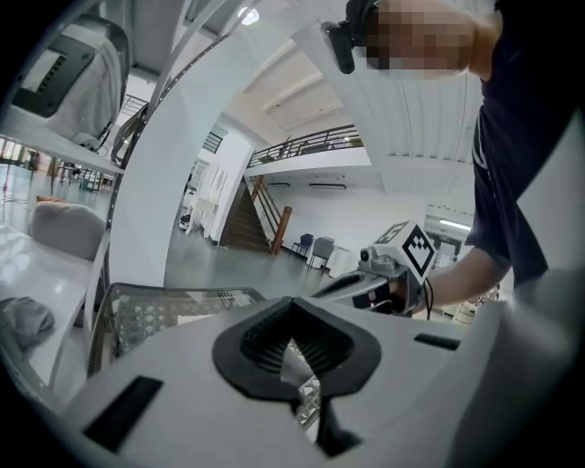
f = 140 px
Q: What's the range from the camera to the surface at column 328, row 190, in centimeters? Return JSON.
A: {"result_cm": 394}
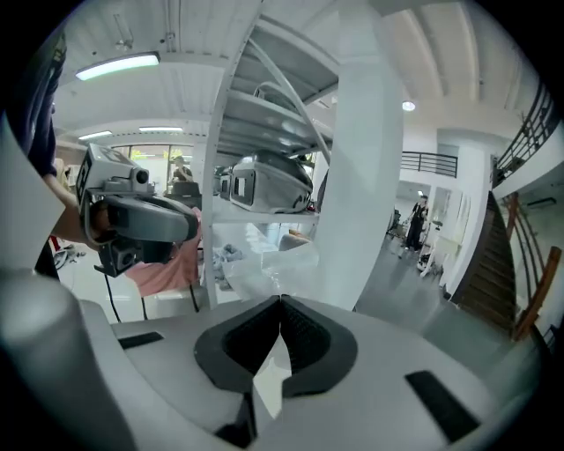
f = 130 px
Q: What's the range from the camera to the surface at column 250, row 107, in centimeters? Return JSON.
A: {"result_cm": 39}
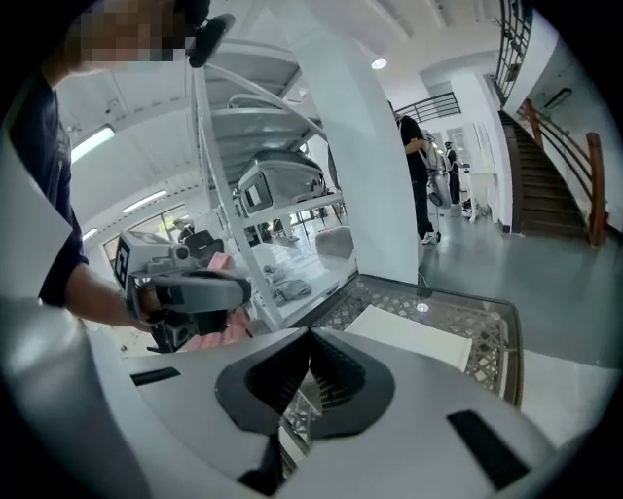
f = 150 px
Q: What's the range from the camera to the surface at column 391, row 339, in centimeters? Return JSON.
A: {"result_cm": 25}
